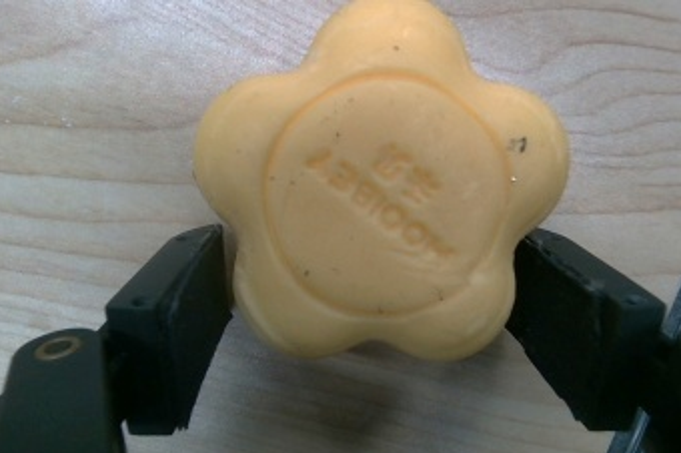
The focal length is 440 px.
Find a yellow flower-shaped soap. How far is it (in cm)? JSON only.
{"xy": [383, 161], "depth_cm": 6.2}
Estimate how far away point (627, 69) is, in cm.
10.1
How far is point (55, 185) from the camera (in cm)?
10.2
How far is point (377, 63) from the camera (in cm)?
6.2
